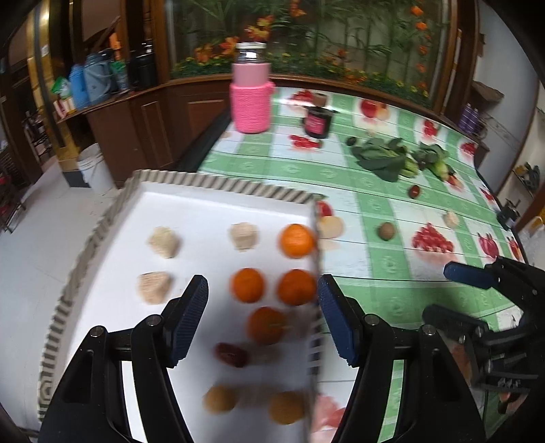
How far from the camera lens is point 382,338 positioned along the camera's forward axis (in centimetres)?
6.0

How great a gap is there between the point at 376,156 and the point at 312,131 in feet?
0.448

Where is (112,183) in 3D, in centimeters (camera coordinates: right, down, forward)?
(-124.1, -32.8, 139.6)

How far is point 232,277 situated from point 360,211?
0.623ft

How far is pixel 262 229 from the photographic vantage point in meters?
0.229

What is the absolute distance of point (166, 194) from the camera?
246 millimetres

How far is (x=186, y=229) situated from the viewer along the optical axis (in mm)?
220

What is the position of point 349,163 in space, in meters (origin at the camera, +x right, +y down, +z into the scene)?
(0.152, -0.105, 0.335)

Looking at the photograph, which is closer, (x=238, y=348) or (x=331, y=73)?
(x=238, y=348)

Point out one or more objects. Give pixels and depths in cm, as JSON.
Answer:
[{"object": "dark red date", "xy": [232, 354], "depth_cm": 13.4}, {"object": "white tray", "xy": [217, 200], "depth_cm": 24.4}]

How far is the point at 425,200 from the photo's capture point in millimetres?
283

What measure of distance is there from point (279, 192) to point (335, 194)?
3.86 inches

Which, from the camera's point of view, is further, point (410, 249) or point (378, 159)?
point (378, 159)

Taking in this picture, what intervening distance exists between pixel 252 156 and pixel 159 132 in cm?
116.7

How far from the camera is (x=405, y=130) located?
17.25 inches

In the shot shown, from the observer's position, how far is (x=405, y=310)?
17.0 centimetres

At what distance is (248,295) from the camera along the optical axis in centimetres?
16.4
